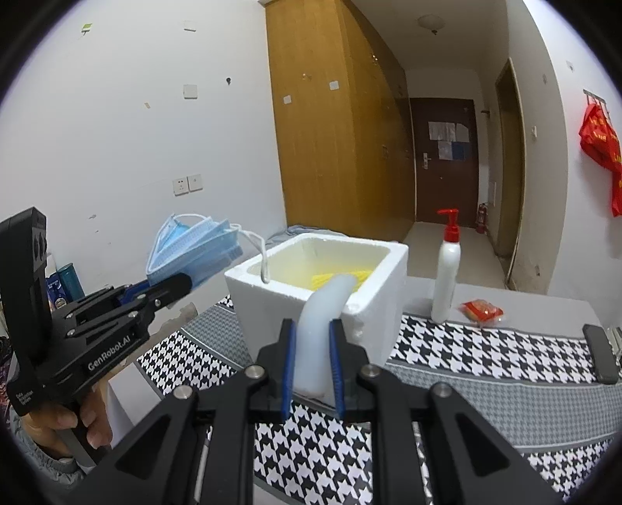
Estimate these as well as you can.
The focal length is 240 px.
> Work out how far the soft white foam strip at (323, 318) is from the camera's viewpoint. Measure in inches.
5.1 in.
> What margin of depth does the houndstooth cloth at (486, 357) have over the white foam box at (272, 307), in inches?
1.6 in.
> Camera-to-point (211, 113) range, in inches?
41.3 in.
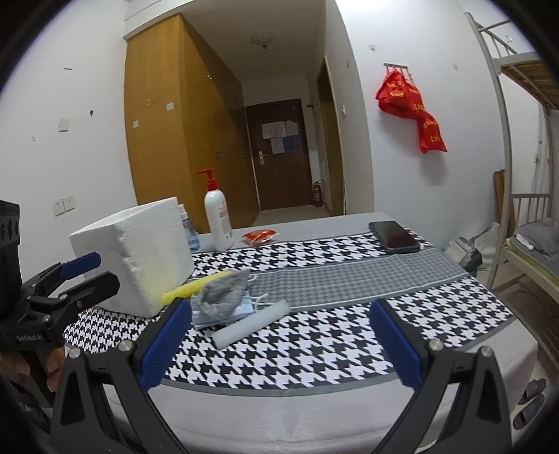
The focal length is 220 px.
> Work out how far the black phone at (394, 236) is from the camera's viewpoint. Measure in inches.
16.1 in.
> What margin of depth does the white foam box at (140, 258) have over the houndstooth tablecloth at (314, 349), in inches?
2.4 in.
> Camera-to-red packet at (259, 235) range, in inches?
19.9 in.
